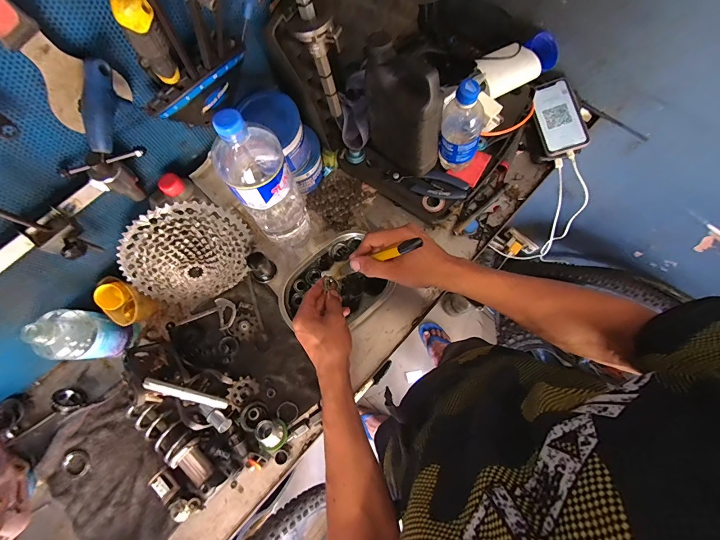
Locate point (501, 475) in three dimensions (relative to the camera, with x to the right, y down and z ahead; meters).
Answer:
(0.108, 0.156, 0.255)

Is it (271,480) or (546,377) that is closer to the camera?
(546,377)

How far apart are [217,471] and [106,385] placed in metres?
0.263

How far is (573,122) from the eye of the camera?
646mm

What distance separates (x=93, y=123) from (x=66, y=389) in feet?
1.596

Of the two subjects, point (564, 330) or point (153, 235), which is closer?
point (564, 330)

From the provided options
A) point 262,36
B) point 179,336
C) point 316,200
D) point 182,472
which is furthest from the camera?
point 316,200

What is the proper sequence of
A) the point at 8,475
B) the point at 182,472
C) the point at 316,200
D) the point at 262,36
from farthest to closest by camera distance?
the point at 316,200, the point at 182,472, the point at 262,36, the point at 8,475

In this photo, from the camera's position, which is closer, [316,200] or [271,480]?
[271,480]

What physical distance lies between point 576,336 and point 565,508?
0.820 ft

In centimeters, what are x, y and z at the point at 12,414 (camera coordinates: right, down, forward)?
(-59.1, 24.6, 57.0)

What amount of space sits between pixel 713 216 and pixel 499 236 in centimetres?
57.2

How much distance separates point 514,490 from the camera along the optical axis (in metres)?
0.243

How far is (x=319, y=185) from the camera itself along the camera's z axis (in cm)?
67.2

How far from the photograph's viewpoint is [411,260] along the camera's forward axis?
44.1 centimetres

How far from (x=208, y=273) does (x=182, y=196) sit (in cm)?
12.4

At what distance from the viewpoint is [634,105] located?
63.7 cm

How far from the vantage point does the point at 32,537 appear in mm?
534

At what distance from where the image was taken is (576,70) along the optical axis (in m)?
0.659

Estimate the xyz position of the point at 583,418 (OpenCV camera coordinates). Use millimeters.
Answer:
(164, 110, 247)

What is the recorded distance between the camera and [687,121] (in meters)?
0.601

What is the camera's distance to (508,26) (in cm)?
67.7

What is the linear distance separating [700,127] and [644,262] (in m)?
0.404
